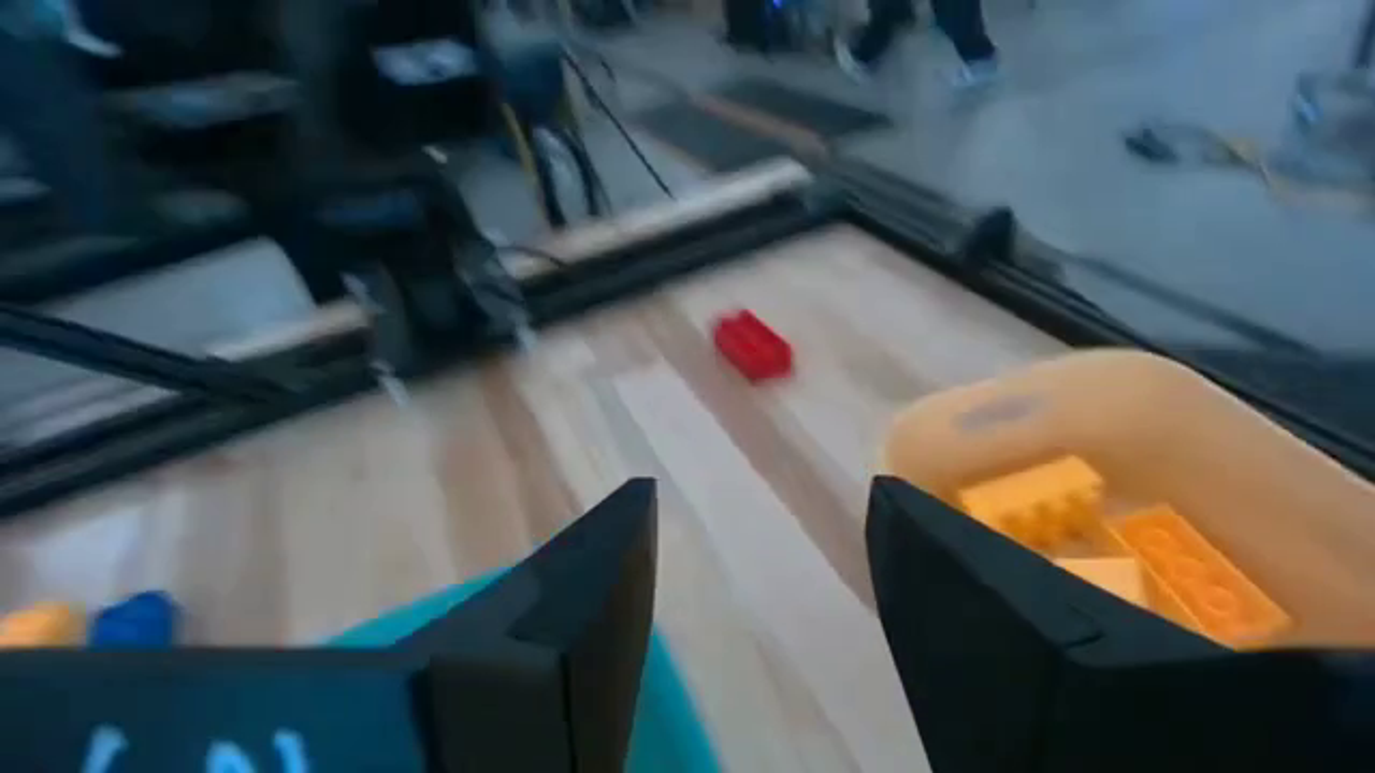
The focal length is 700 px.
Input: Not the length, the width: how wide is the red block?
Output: 3.5 centimeters.
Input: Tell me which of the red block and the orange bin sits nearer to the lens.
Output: The orange bin.
